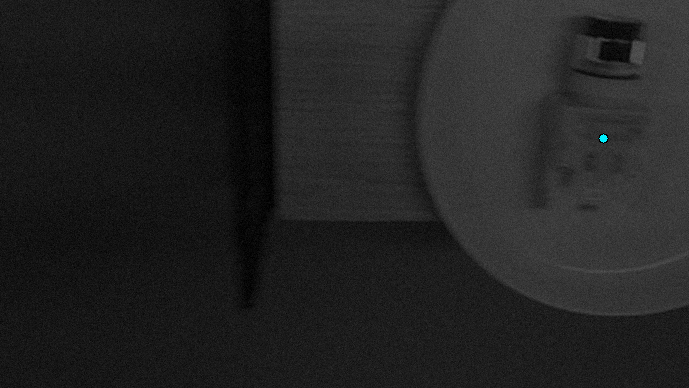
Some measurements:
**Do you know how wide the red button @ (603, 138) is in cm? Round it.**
4 cm.

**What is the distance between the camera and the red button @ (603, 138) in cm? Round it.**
30 cm.

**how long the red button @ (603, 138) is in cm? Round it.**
8 cm.

